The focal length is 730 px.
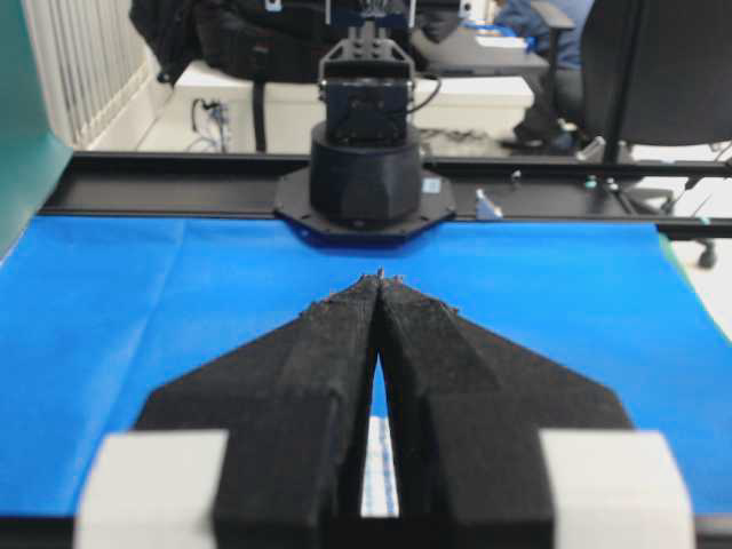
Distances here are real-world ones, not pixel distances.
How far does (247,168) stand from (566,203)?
41.6 cm

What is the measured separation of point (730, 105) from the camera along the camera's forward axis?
165.9 centimetres

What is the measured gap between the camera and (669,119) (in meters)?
1.68

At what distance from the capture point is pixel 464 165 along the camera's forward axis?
98.4 centimetres

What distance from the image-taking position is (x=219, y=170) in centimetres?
97.5

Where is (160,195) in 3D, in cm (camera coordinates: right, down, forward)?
(-24.2, -9.4, 91.4)

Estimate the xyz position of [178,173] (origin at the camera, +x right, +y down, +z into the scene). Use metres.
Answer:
(-0.234, -0.130, 0.978)

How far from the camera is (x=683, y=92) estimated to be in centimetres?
164.2

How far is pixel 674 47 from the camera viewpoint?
5.205 feet

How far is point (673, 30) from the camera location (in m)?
1.56

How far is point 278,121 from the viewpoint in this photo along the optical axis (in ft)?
5.97

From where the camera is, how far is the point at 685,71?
5.304ft

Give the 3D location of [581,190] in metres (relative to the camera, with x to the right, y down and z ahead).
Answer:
(0.299, -0.104, 0.952)
